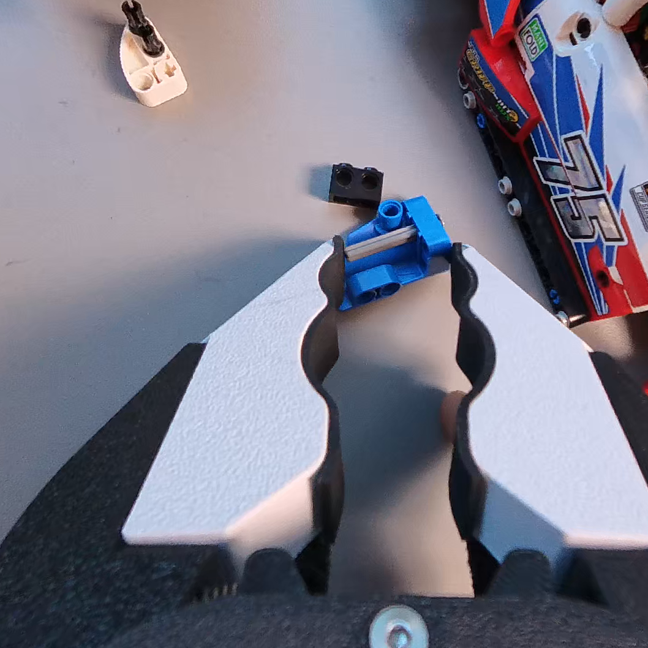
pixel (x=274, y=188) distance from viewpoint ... 6.2 inches
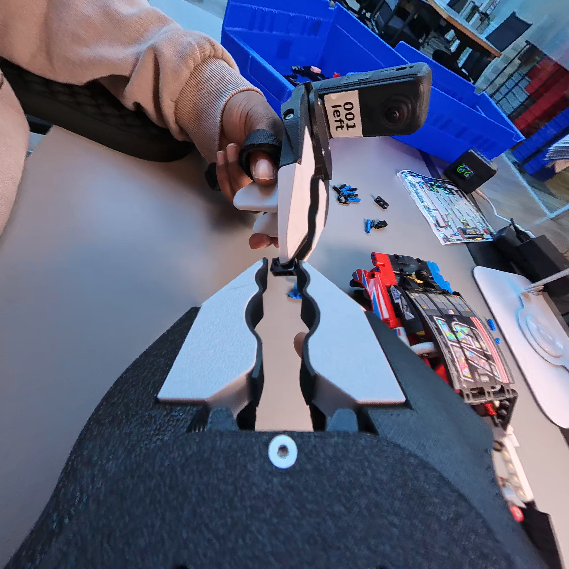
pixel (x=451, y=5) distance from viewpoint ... 120.3 inches
